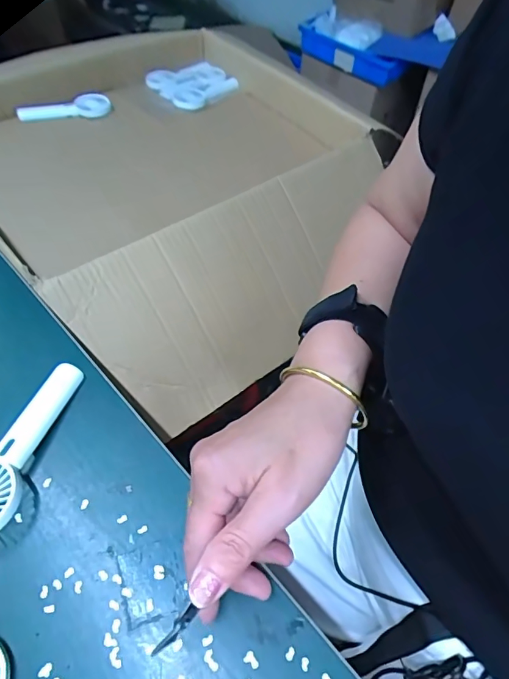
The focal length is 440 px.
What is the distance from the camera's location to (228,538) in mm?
224

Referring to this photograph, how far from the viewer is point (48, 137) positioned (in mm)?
707

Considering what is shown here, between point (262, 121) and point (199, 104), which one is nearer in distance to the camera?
point (199, 104)

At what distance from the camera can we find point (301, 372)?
0.274 m

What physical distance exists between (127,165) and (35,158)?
15.3cm

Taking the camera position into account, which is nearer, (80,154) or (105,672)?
(105,672)

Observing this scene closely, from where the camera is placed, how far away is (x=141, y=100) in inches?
29.22

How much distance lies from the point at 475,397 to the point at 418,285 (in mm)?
79

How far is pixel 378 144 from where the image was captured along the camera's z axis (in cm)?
67.3

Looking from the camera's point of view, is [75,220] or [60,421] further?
[75,220]

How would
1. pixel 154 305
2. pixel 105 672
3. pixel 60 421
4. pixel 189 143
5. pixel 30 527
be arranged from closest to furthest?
pixel 105 672 < pixel 30 527 < pixel 60 421 < pixel 154 305 < pixel 189 143

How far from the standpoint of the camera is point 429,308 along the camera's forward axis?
0.265 metres

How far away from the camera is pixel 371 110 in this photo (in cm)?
152.9

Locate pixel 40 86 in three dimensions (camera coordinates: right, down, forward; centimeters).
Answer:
(-35.8, -42.4, 74.0)

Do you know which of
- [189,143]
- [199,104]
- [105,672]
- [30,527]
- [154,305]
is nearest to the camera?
[105,672]

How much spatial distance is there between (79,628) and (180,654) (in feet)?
0.216

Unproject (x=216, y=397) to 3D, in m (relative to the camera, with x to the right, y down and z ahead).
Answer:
(-0.045, 0.068, 0.517)

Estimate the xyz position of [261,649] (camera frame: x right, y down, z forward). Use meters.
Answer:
(0.004, 0.190, 0.270)

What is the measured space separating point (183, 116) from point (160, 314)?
0.446 metres

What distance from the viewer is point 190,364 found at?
49.7 centimetres

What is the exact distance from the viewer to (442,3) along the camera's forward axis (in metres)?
1.361

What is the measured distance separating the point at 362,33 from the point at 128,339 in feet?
4.915

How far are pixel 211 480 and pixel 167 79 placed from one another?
73.4cm
